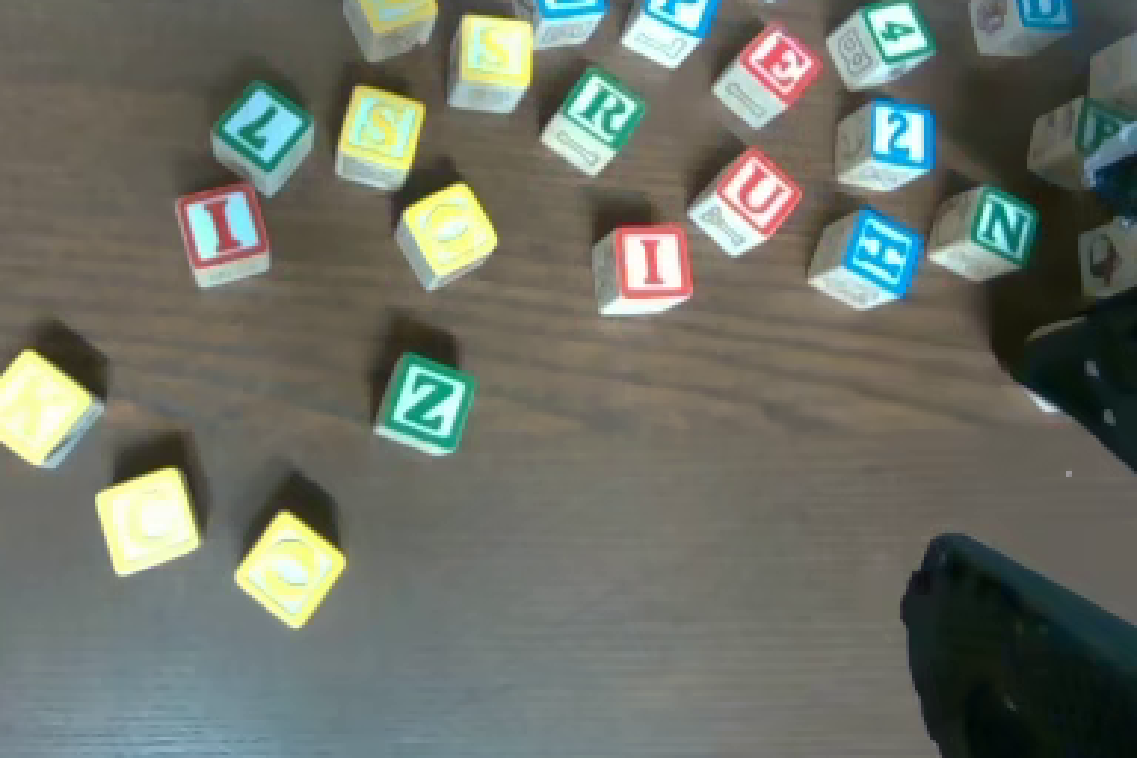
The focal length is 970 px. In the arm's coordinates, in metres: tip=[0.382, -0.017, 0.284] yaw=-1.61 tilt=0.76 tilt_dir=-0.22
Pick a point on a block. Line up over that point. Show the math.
Block: at (291, 567)
Spot straight below the gripper: (306, 552)
Offset right in the image ~ -0.005 m
Offset up in the image ~ -0.005 m
Image right, in the arm's axes = (cos(yaw), sin(yaw)) = (cos(-1.61), sin(-1.61)) = (-0.039, -0.999)
Image up, in the arm's axes = (-sin(yaw), cos(yaw)) = (0.999, -0.039)
Move = offset right * image right + offset up * image up = -0.005 * (-0.039, -0.999) + (-0.005) * (0.999, -0.039) = (-0.005, 0.005) m
Goal = tip + move = (0.382, -0.017) + (-0.005, 0.005) = (0.377, -0.012) m
Distance to move = sqrt((-0.005)**2 + 0.005**2) = 0.007 m
Lined up before the move (within 0.02 m)? 0.007 < 0.02, so yes
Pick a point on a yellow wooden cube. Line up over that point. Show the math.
Yellow wooden cube: at (146, 513)
Spot straight below the gripper: (306, 552)
Offset right in the image ~ -0.057 m
Offset up in the image ~ 0.013 m
Image right, in the arm's axes = (cos(yaw), sin(yaw)) = (cos(-1.61), sin(-1.61)) = (-0.039, -0.999)
Image up, in the arm's axes = (-sin(yaw), cos(yaw)) = (0.999, -0.039)
Move = offset right * image right + offset up * image up = -0.057 * (-0.039, -0.999) + 0.013 * (0.999, -0.039) = (0.015, 0.056) m
Goal = tip + move = (0.382, -0.017) + (0.015, 0.056) = (0.397, 0.039) m
Distance to move = sqrt(0.015**2 + 0.056**2) = 0.058 m
Lined up before the move (within 0.02 m)? 0.058 >= 0.02, so no
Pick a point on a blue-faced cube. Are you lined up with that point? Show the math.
Blue-faced cube: at (561, 1)
Spot straight below the gripper: (306, 552)
Offset right in the image ~ 0.097 m
Offset up in the image ~ 0.227 m
Image right, in the arm's axes = (cos(yaw), sin(yaw)) = (cos(-1.61), sin(-1.61)) = (-0.039, -0.999)
Image up, in the arm's axes = (-sin(yaw), cos(yaw)) = (0.999, -0.039)
Move = offset right * image right + offset up * image up = 0.097 * (-0.039, -0.999) + 0.227 * (0.999, -0.039) = (0.223, -0.106) m
Goal = tip + move = (0.382, -0.017) + (0.223, -0.106) = (0.605, -0.123) m
Distance to move = sqrt(0.223**2 + (-0.106)**2) = 0.247 m
Lined up (within 0.02 m)? 0.247 >= 0.02, so no
